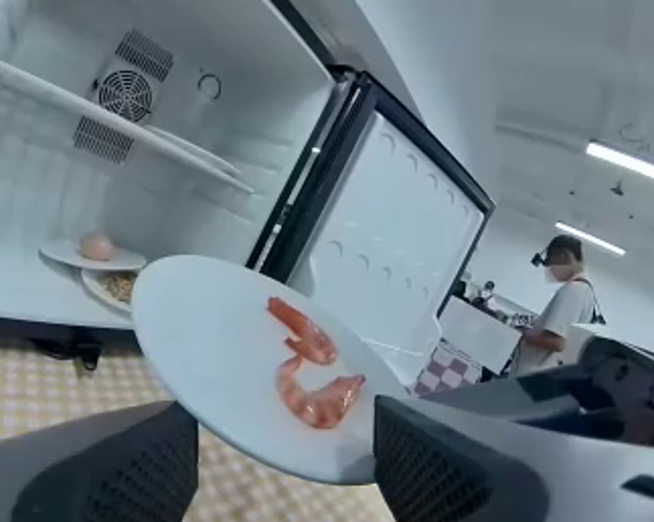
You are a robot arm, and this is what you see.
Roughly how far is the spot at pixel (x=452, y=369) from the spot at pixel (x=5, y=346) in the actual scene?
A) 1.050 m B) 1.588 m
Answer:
B)
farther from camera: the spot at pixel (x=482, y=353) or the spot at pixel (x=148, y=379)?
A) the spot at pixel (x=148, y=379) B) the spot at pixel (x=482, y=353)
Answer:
B)
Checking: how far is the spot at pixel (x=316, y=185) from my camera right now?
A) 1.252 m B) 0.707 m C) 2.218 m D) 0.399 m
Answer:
D)
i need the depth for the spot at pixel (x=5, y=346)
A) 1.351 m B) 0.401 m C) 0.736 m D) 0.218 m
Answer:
D)
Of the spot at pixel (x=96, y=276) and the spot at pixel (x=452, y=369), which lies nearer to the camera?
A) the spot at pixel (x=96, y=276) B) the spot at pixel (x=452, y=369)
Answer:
A)
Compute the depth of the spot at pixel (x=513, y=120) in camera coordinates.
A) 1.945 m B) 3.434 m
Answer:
B)
